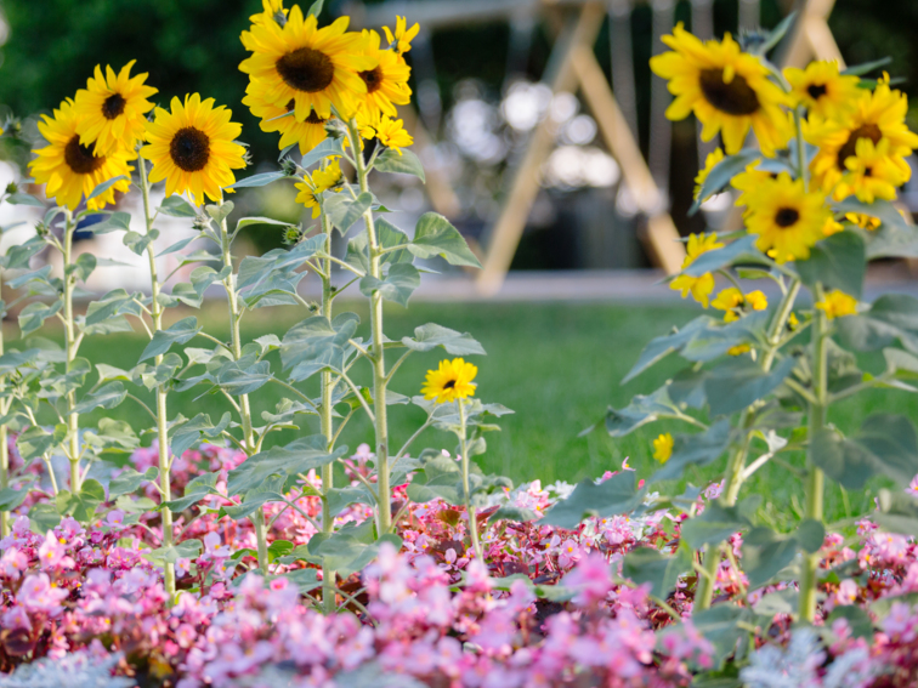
<question>Are the camera and the spot at pixel (866, 214) separated by more than 300 centimetres? Return a boolean.</question>
<answer>false</answer>
<question>Give me the range from the camera to the green leaf at pixel (282, 462). A rough figure will do. Say it as you would aloud.</question>
<answer>one hundred eighty-five centimetres</answer>
<question>The sunflower at pixel (723, 90) is how far from the camera? A rough figure will do. Say it as you would aloud.</question>
<answer>one hundred fifty-seven centimetres</answer>
<question>What is the distance between the camera and the spot at pixel (92, 170)? A rough figure will do. Say it as you would aloud.</question>
<answer>two hundred fifteen centimetres</answer>
<question>I want to know how far the spot at pixel (378, 91) is from the camera. A rough figure will do. Say it as you would aloud.</question>
<answer>one hundred ninety centimetres</answer>
<question>depth from camera for the spot at pixel (290, 53)
A rough figure will do. Say it as you would aloud.</question>
<answer>one hundred eighty-four centimetres</answer>
